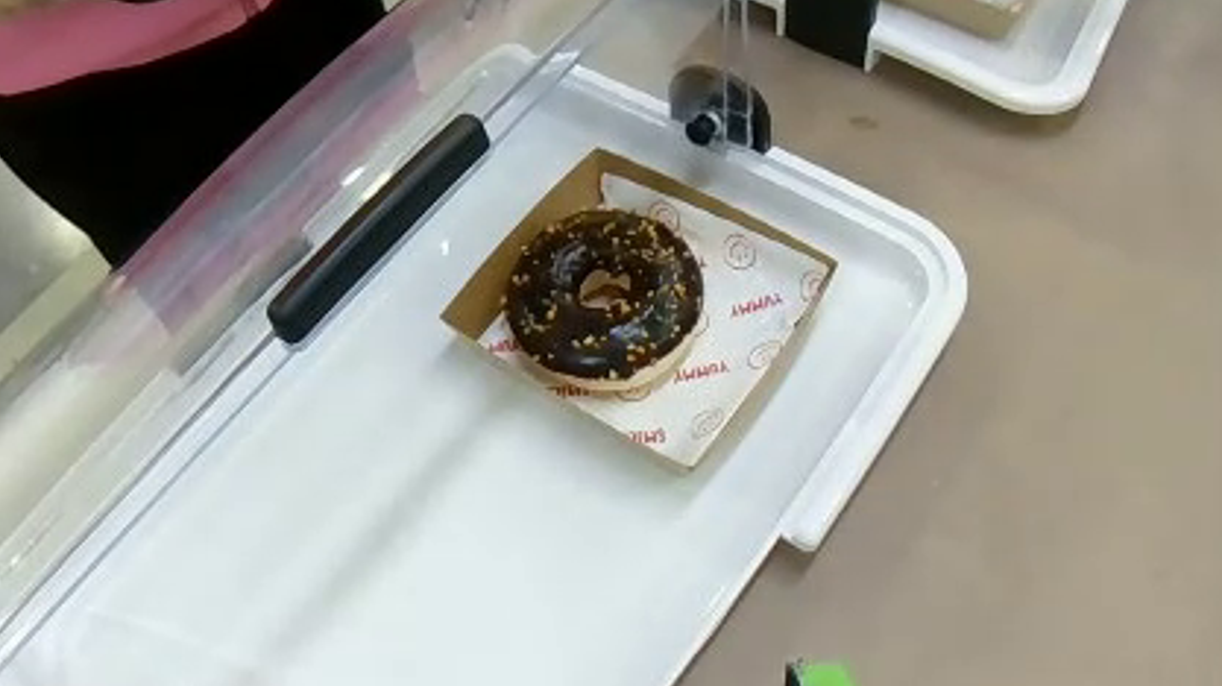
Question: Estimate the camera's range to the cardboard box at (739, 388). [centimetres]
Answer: 47.7 centimetres

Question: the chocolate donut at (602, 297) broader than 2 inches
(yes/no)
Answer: Yes

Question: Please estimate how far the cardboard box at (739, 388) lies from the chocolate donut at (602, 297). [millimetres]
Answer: 77 millimetres

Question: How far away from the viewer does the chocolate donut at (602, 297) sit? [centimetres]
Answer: 49.2 centimetres

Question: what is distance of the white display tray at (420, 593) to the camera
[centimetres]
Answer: 46.1 centimetres

